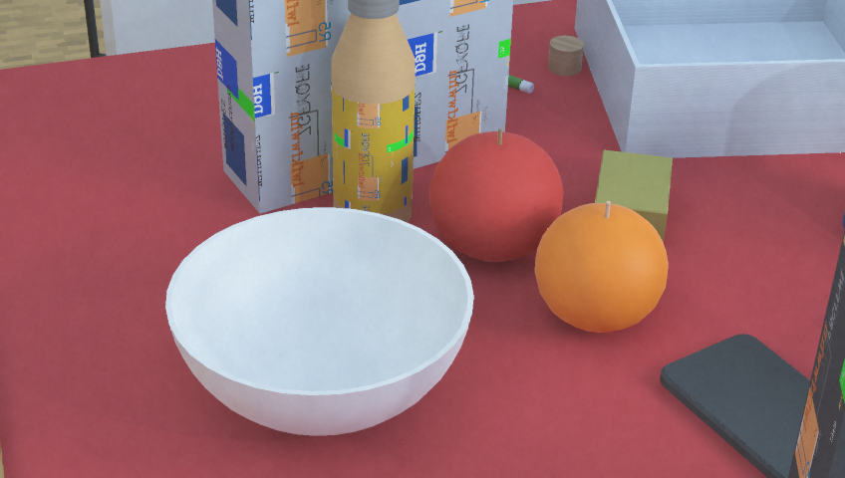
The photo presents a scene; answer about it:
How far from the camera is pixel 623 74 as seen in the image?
1003 mm

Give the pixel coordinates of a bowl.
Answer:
[320, 318]

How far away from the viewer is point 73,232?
92.5 centimetres

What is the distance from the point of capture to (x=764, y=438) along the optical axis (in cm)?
77.3

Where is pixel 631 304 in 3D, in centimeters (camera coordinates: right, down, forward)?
(11.5, 3.6, 81.9)

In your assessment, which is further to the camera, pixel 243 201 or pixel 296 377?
pixel 243 201

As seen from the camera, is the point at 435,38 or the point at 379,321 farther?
the point at 435,38

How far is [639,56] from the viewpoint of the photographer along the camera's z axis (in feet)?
3.687

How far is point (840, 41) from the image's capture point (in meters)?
1.143

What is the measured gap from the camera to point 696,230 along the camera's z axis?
3.090 ft

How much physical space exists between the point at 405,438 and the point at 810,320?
0.852 feet

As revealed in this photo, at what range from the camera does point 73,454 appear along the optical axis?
0.764 meters

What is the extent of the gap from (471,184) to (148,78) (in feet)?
1.084

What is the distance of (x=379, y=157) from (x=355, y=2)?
0.099 meters

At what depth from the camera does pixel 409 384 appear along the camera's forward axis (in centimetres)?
73.0

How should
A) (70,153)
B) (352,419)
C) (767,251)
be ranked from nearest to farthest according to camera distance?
(352,419)
(767,251)
(70,153)

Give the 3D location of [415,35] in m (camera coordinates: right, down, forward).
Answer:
(-0.005, -0.128, 0.933)

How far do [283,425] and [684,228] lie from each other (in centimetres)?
32.8
